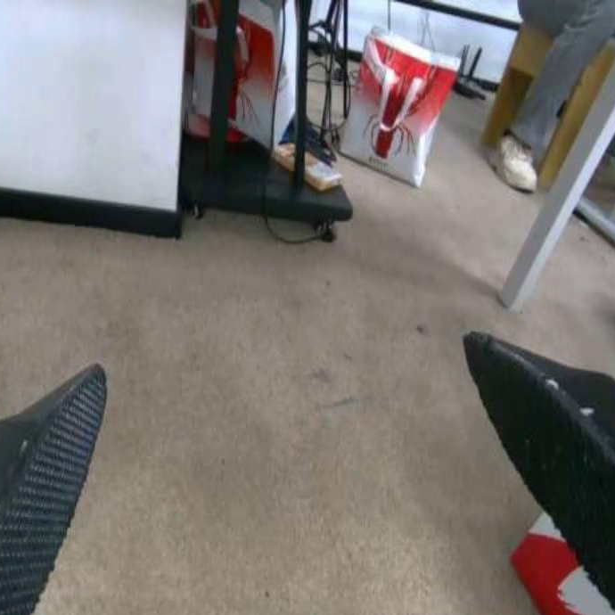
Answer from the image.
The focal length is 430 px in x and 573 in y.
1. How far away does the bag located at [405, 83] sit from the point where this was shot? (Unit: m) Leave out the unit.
1.33
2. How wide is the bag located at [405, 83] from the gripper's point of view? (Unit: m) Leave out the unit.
0.27
